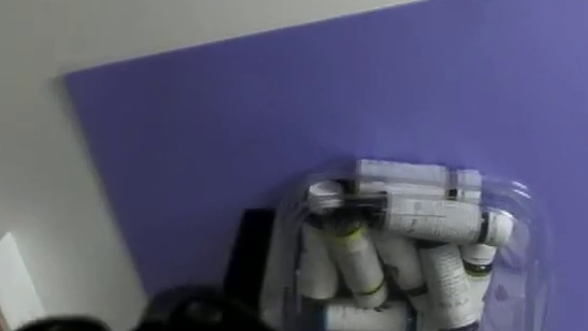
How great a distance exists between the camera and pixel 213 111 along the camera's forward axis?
1.550 feet

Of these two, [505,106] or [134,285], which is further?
[134,285]

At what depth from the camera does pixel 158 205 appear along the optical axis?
0.502 m

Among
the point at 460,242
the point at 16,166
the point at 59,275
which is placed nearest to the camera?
the point at 460,242

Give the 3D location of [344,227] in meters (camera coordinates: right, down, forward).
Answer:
(0.030, 0.036, 0.456)

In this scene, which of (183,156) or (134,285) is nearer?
(183,156)

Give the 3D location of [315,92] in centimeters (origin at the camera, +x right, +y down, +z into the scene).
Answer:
(1.3, -4.3, 46.5)

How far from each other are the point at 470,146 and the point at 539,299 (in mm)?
118

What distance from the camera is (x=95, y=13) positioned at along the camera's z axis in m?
0.452

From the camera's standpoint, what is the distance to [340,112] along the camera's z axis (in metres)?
0.469

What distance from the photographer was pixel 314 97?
465 millimetres

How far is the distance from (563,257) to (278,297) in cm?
18.9

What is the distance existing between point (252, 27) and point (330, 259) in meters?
0.149

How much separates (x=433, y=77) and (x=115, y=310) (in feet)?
0.864

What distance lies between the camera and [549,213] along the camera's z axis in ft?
1.619

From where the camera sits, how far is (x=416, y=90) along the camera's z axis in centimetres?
46.1

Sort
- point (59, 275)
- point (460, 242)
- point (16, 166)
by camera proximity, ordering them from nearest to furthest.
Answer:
1. point (460, 242)
2. point (16, 166)
3. point (59, 275)

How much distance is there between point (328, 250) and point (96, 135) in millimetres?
156

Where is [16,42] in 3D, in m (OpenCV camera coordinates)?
(-0.158, -0.071, 0.461)

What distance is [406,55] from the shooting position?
0.452 meters

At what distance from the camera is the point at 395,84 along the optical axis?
46.0 centimetres

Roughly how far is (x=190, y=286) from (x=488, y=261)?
7.65 inches
